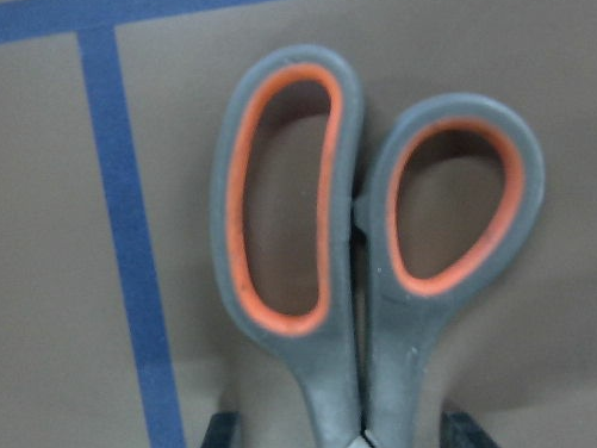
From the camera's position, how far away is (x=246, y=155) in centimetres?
13.9

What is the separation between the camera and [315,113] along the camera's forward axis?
0.462 feet

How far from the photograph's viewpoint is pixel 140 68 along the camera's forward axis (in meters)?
0.143

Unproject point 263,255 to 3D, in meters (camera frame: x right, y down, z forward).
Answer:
(-0.009, 0.008, 0.145)

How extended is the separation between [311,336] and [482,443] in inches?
1.91

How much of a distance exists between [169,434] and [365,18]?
121 millimetres

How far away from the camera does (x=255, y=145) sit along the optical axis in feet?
0.468

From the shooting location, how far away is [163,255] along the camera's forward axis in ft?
0.481

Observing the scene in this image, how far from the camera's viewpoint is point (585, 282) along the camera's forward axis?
140 millimetres

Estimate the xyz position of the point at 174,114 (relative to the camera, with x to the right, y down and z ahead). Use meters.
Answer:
(-0.032, -0.028, 0.143)

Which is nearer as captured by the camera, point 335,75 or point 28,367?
point 335,75

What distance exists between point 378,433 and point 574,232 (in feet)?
0.232

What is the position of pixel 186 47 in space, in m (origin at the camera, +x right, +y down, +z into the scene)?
(-0.028, -0.045, 0.141)

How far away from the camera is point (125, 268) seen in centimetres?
14.7

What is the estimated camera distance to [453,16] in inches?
5.39

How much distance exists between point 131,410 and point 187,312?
0.106 ft

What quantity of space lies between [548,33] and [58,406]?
16.1 cm

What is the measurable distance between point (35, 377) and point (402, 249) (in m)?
0.106

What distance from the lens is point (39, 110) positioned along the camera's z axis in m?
0.145
